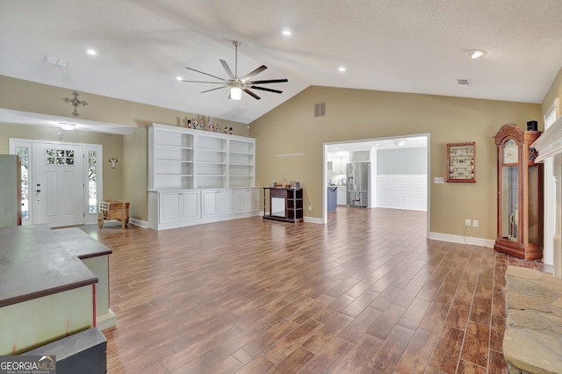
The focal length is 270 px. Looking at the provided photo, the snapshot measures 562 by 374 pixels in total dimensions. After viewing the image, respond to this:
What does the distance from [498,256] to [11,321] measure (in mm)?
5426

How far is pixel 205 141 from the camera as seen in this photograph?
312 inches

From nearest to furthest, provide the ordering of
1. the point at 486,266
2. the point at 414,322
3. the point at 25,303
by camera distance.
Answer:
the point at 25,303
the point at 414,322
the point at 486,266

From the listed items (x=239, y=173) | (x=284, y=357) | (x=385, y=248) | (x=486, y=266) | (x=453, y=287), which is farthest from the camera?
(x=239, y=173)

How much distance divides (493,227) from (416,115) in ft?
8.22

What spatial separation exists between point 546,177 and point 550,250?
3.37ft

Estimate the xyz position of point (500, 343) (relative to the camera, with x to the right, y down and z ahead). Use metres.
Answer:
(1.58, 1.13, 1.96)

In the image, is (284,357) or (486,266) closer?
(284,357)

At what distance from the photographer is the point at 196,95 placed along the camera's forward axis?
6.64 metres

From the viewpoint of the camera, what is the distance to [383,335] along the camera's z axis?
208 cm

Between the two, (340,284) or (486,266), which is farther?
(486,266)

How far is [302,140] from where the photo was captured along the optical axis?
7.60 metres

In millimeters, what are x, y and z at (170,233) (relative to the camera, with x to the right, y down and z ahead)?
(-2444, 1023, 6031)

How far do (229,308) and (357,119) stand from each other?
17.5 ft

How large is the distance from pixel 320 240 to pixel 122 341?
3820mm

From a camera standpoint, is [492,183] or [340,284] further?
[492,183]

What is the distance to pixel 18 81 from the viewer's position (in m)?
4.86

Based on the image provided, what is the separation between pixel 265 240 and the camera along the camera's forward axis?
5293 mm

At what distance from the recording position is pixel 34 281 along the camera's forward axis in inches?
47.4

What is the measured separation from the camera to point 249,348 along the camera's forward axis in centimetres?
192

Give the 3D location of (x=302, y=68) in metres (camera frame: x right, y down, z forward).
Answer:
(0.41, -2.24, 5.16)

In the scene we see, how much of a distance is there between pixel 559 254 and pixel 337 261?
7.57 ft

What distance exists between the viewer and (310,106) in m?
7.39
